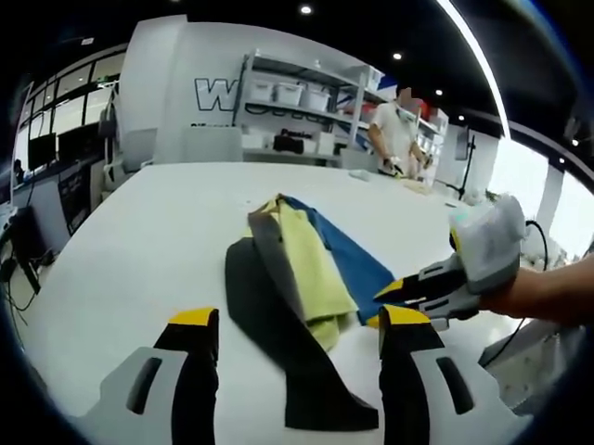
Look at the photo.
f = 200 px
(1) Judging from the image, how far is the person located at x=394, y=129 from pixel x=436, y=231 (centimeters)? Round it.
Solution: 121 centimeters.
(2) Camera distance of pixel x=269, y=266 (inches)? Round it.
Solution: 10 inches.
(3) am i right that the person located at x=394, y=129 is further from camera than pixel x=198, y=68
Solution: Nope.
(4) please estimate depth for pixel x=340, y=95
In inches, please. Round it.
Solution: 105 inches.
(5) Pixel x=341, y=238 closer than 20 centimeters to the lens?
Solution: Nope.
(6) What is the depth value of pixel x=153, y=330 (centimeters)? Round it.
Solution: 15 centimeters.
